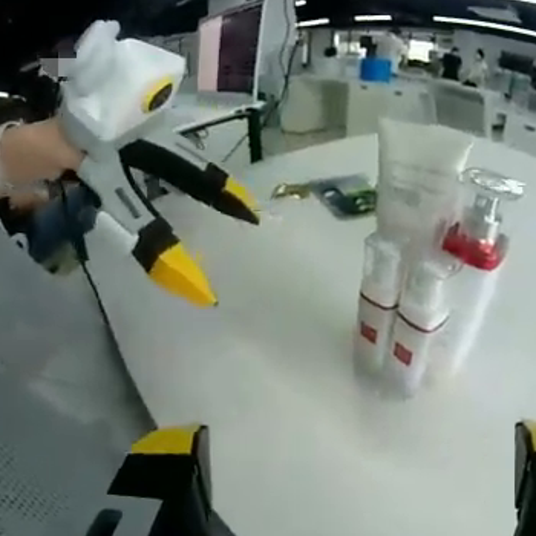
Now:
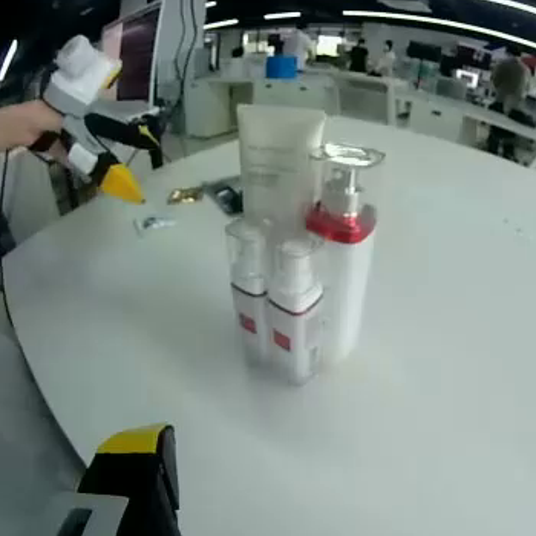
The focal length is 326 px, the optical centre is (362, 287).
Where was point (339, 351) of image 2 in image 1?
[450, 368]
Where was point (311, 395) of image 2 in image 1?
[415, 408]
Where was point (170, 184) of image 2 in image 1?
[275, 178]
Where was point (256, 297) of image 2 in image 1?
[384, 309]
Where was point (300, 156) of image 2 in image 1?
[444, 178]
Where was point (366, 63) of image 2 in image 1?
[459, 71]
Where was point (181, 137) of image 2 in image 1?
[280, 131]
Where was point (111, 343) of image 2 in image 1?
[211, 332]
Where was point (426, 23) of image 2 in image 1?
[516, 34]
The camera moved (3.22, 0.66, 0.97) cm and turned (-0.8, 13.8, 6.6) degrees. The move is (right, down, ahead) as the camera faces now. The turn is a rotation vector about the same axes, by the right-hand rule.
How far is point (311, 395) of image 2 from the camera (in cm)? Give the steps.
Same point in image 1: (415, 408)
Lens distortion: too large to triangulate
Depth by eye ≈ 23.5 cm
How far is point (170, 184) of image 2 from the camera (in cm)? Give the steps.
Same point in image 1: (275, 178)
Lens distortion: too large to triangulate
Depth by eye ≈ 50.5 cm
